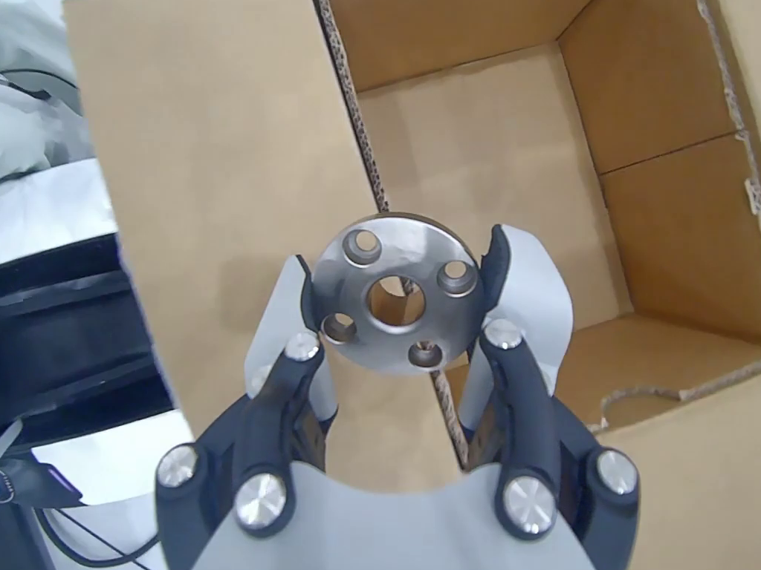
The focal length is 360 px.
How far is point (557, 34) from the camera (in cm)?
33.2
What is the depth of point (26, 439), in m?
0.54
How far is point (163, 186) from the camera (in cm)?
15.8
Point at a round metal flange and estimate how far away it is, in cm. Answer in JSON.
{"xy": [409, 249], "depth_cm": 10.7}
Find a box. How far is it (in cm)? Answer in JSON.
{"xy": [657, 88], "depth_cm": 25.3}
